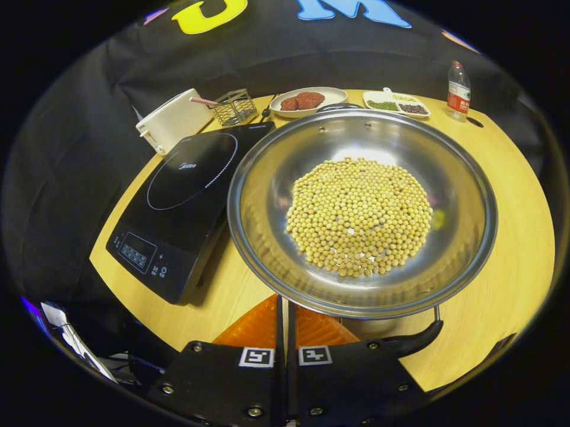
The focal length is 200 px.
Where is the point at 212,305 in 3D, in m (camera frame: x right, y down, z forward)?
(-0.092, 0.133, 0.205)

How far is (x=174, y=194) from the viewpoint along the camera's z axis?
27.0 centimetres

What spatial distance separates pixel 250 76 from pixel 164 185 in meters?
0.54

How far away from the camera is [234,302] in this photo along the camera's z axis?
202 millimetres

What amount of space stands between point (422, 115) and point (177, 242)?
54.1 cm

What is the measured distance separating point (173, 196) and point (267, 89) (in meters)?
0.56

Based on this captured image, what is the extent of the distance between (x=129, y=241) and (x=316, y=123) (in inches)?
13.99

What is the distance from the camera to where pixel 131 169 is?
0.72 metres

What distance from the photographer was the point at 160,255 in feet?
0.67

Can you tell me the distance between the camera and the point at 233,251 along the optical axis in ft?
0.81

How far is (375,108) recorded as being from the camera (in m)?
0.35

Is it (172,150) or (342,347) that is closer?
(342,347)

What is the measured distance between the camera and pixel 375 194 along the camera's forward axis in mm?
207

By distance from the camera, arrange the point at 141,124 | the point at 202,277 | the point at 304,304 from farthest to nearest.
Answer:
the point at 141,124
the point at 202,277
the point at 304,304

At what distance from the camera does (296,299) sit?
0.11 metres

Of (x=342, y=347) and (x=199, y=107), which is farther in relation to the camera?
(x=199, y=107)

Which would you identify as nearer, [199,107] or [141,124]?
[141,124]

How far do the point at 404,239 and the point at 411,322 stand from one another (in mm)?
102

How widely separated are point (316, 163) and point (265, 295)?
0.20 metres

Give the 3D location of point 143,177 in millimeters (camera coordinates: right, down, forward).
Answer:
(-437, -131, 465)

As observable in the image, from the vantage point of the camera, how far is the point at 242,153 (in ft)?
0.93

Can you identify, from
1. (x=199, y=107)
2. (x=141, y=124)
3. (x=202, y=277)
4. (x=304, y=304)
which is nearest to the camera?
(x=304, y=304)

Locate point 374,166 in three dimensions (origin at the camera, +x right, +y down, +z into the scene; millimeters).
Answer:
(120, -72, 228)
